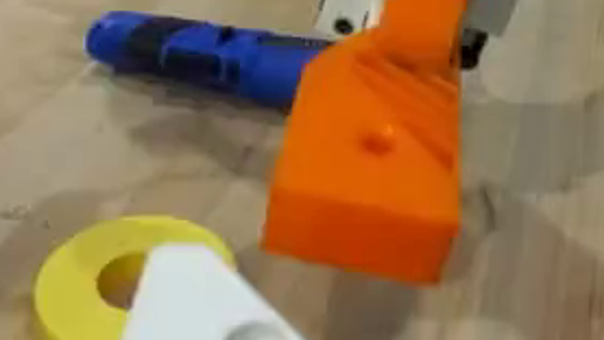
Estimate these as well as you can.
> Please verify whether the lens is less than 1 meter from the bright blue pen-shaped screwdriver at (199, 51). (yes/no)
yes
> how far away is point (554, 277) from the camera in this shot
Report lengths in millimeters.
397 millimeters
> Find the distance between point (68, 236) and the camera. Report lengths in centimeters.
40.7 centimeters
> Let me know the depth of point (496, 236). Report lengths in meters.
0.420 meters
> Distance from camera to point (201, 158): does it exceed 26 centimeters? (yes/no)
yes
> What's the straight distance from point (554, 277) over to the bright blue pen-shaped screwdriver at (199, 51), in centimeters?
25.3 centimeters
